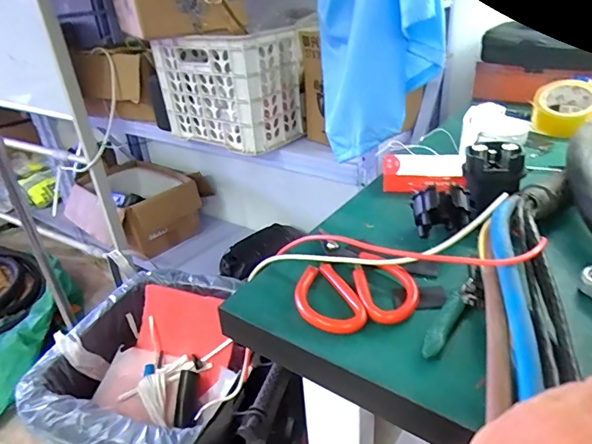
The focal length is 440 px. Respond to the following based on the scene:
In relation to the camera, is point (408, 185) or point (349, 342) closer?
point (349, 342)

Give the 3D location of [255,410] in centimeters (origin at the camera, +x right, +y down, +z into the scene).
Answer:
(-6.1, 28.4, 66.2)

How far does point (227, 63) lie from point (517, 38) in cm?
61.7

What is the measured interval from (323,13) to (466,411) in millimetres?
725

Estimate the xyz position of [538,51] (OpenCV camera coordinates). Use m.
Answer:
(0.493, -0.346, 0.895)

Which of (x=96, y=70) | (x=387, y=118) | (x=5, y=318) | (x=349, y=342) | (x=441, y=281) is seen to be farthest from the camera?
(x=5, y=318)

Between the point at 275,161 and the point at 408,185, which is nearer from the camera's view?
the point at 408,185

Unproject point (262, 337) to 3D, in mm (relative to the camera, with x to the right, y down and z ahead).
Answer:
(-31, 108, 412)

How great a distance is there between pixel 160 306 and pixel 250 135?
44.5cm

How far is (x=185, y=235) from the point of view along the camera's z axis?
208.5 cm

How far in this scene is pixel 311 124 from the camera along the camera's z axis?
117.2 centimetres

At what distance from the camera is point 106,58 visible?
1.414 metres

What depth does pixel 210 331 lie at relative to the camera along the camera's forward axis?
3.206 ft

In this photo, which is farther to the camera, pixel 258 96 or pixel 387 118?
pixel 258 96

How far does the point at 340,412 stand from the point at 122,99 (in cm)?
112.3

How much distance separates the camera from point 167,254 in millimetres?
2001

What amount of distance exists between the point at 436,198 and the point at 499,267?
0.133m

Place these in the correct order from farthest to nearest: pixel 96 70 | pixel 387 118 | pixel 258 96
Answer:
pixel 96 70, pixel 258 96, pixel 387 118

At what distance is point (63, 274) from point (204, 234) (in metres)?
0.630

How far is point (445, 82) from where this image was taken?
1.214 metres

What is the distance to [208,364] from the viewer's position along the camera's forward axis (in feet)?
2.874

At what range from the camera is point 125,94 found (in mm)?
1376

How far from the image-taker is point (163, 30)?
43.18 inches
